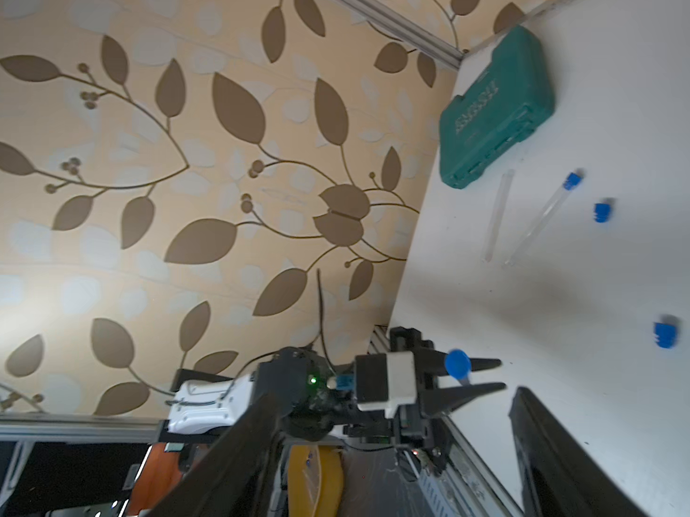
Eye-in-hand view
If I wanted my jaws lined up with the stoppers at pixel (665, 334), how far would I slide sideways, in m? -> That's 0.260 m right.
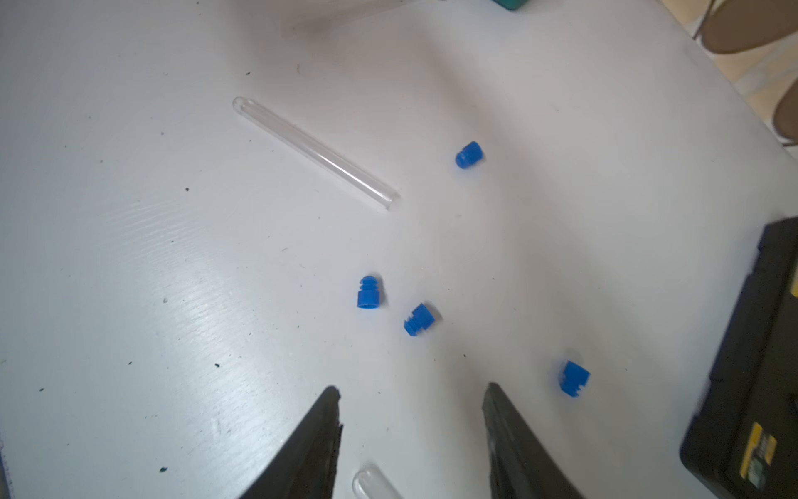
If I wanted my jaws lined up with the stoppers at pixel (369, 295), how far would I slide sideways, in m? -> That's 0.028 m left.
